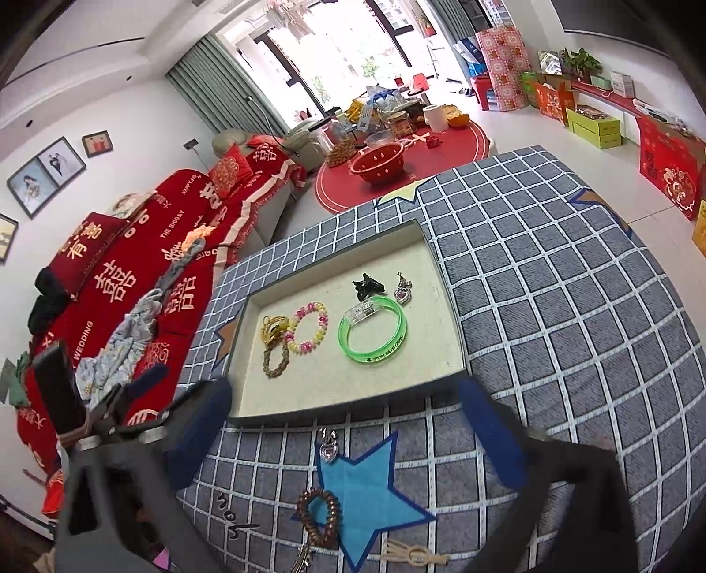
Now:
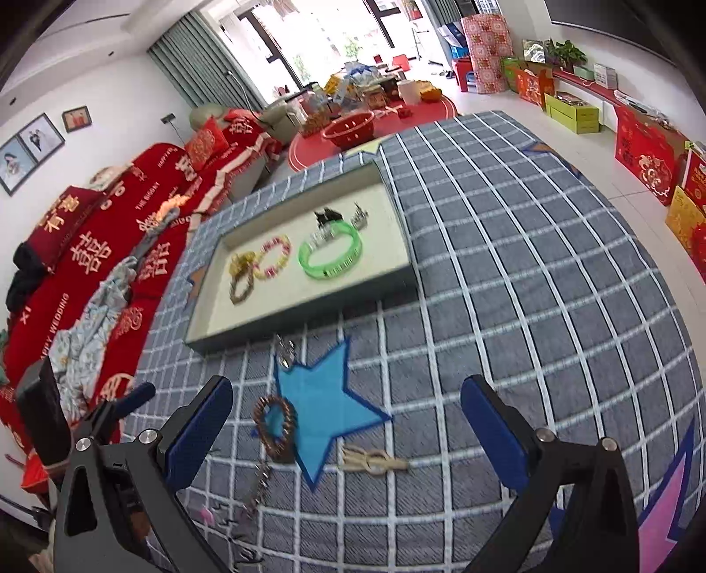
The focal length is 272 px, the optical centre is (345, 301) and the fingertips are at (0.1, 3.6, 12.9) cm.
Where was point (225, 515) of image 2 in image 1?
out of view
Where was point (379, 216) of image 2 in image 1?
[424, 288]
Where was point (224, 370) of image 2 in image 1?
[261, 448]
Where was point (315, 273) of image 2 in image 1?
[358, 359]
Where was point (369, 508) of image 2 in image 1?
out of view
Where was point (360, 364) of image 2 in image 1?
[406, 465]
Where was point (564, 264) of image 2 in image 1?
[616, 353]
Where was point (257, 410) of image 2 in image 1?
[300, 502]
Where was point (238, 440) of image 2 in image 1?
[279, 520]
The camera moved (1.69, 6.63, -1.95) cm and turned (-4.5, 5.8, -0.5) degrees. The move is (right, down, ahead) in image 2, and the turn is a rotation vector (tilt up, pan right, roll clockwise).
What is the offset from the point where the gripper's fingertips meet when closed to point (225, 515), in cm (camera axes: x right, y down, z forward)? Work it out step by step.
Same point in image 1: out of view, so can't triangulate
Depth: about 18.5 cm
Right of the camera: about -11.8 cm
Down from the camera: about 21.0 cm
Offset = (right, down, depth) - fingertips = (-11.8, 21.0, 18.5) - (0.1, 3.6, 12.9) = (-11.9, 17.4, 5.6) cm
Is that point where the fingertips would close? no
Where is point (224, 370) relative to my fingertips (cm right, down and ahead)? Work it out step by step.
Same point in image 1: (261, 448)
Lens distortion: too large to triangulate
Depth: about 29.1 cm
Right of the camera: about -14.2 cm
Down from the camera: about 8.1 cm
Offset = (right, down, depth) - fingertips = (-14.2, 8.1, 29.1) - (0.1, 3.6, 12.9) = (-14.3, 4.5, 16.2) cm
Is that point where the fingertips would close? no
